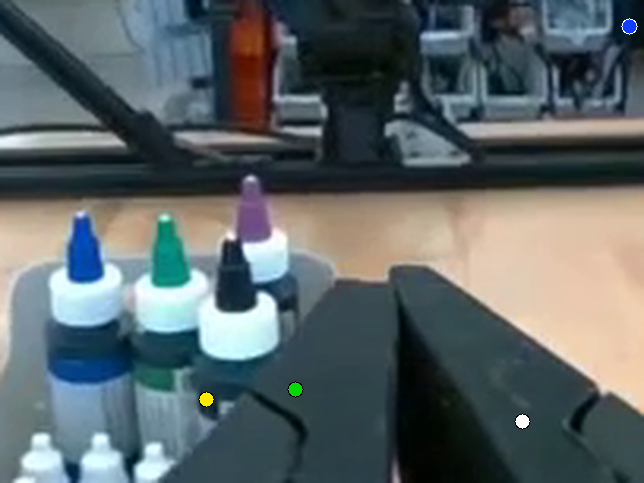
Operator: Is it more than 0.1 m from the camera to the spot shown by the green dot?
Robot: Nope
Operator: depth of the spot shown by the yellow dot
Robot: 0.379 m
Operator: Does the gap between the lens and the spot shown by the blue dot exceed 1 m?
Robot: Yep
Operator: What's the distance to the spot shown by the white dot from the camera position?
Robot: 0.072 m
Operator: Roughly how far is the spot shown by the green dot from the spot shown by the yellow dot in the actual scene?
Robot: 0.308 m
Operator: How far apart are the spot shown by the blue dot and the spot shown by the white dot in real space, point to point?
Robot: 2.419 m
